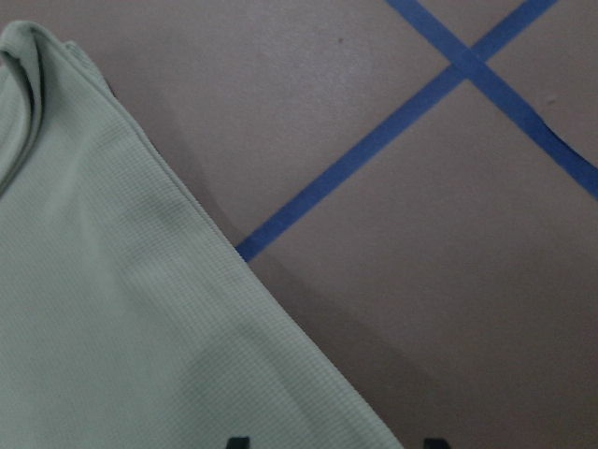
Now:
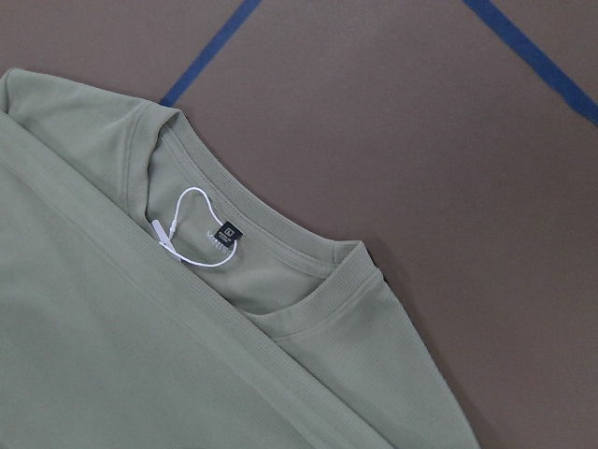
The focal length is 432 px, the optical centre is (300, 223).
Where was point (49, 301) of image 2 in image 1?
out of view
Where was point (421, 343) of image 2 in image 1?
out of view
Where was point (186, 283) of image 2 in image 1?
out of view
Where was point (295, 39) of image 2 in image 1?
[375, 260]
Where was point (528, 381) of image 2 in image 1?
out of view
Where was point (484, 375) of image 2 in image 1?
out of view
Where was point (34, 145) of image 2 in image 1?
out of view
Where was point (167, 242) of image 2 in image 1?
out of view
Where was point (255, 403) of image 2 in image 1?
out of view
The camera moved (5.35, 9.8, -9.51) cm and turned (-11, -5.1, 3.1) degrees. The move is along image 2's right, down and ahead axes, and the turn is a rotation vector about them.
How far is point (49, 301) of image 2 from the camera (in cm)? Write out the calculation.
In image 1: out of view, so can't triangulate
Estimated depth ≈ 36.2 cm
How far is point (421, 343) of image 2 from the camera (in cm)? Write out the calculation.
In image 1: out of view, so can't triangulate
Estimated depth ≈ 26.5 cm
